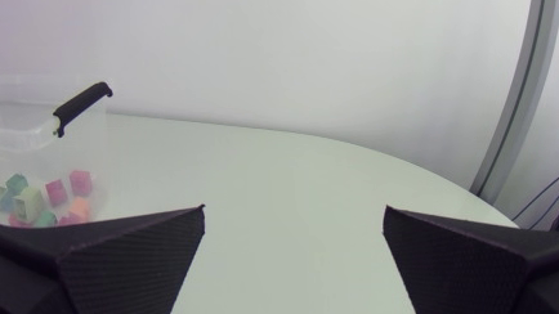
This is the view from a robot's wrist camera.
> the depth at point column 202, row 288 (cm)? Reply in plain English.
Point column 202, row 288 appears at a camera distance of 30 centimeters.
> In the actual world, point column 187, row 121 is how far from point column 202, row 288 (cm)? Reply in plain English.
Between point column 187, row 121 and point column 202, row 288, the distance is 47 centimeters.
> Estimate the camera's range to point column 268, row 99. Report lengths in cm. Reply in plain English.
Looking through the camera, point column 268, row 99 is about 66 centimeters away.
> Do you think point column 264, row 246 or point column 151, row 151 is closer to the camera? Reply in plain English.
When point column 264, row 246 and point column 151, row 151 are compared by distance to the camera, the closer is point column 264, row 246.
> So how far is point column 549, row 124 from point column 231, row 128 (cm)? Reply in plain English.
Point column 549, row 124 and point column 231, row 128 are 106 centimeters apart.
